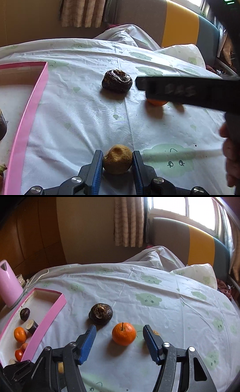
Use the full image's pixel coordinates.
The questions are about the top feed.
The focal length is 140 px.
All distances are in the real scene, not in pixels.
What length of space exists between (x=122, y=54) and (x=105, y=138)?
26.8 centimetres

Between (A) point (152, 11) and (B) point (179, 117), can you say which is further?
(A) point (152, 11)

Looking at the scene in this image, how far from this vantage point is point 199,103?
0.072 metres

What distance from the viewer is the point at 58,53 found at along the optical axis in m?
0.287

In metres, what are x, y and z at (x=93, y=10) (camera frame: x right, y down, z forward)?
(-0.188, -0.649, 0.839)

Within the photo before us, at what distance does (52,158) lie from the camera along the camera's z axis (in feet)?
0.333

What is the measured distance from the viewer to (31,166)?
8.9 centimetres

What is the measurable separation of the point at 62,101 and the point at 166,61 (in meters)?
0.340

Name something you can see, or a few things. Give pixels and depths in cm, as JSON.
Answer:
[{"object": "wrinkled dark fruit", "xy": [116, 83], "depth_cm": 19.8}, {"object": "pink tray", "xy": [32, 105], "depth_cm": 12.3}, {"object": "small brown fruit", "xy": [117, 159], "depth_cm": 10.0}]

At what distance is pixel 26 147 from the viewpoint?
102mm

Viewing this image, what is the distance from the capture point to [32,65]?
0.593ft

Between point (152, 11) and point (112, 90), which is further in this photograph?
point (152, 11)

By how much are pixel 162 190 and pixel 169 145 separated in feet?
0.287

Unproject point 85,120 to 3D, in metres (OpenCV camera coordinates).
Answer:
(-0.040, 0.025, 0.150)

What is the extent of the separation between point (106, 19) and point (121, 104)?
1.065 meters

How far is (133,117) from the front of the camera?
170 mm

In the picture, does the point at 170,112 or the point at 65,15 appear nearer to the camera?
the point at 170,112

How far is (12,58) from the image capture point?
0.244 m
